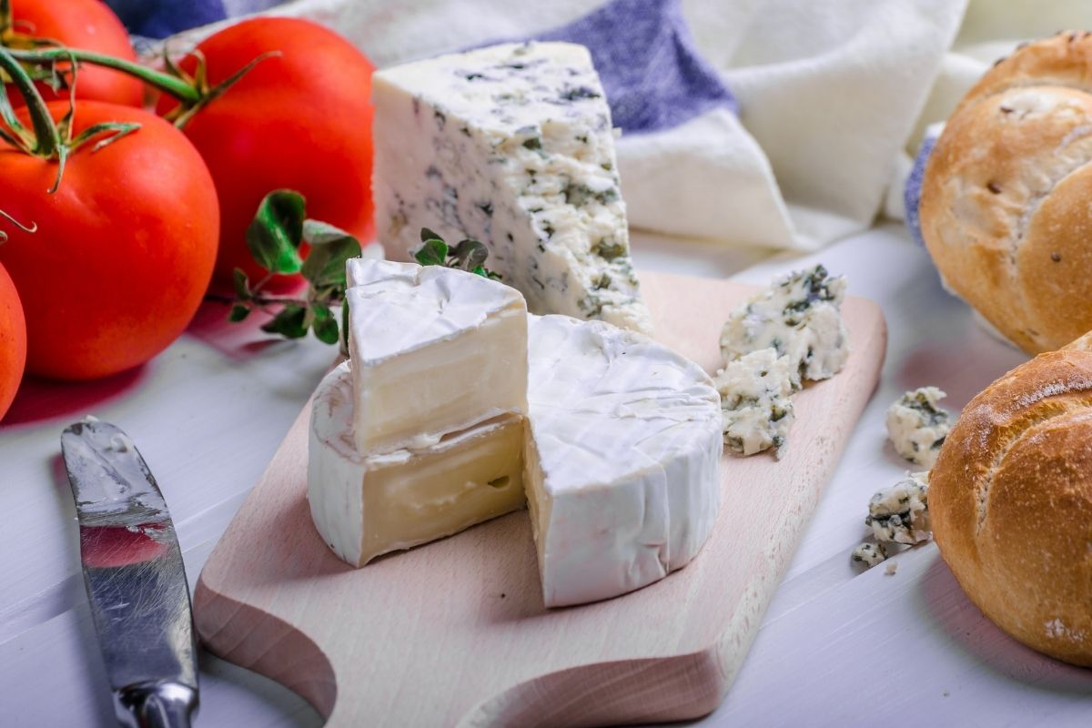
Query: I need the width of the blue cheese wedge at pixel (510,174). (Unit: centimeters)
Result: roughly 7.5 cm
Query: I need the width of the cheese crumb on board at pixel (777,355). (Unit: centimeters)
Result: roughly 3.1 cm
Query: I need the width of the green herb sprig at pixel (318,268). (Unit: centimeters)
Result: roughly 4.5 cm
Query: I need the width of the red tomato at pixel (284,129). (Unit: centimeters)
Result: roughly 8.0 cm
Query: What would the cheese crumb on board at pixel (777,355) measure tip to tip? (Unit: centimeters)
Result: roughly 5.5 cm
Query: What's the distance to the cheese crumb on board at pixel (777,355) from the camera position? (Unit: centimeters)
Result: roughly 49.1 cm
